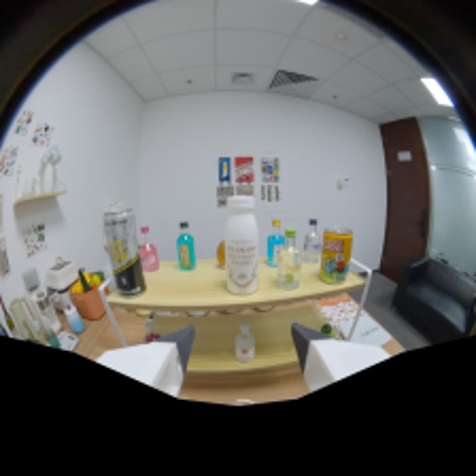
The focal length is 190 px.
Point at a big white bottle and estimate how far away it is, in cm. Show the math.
Location: (241, 251)
Edge pixels: (242, 196), (242, 294)
Apparent span = 294 − 196 = 98 px
Real span ≈ 14.7 cm
Distance from the camera = focal length × real span / apparent span = 190 × 14.7 / 98 = 28.5 cm
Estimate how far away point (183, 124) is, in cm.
178.9
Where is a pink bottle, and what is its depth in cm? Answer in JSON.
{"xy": [149, 253], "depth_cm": 36.7}
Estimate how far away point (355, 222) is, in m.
2.246
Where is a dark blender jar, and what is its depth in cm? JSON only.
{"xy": [126, 266], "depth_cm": 25.1}
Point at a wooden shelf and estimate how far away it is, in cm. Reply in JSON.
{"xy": [202, 296], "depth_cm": 28.2}
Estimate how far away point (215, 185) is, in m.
1.997
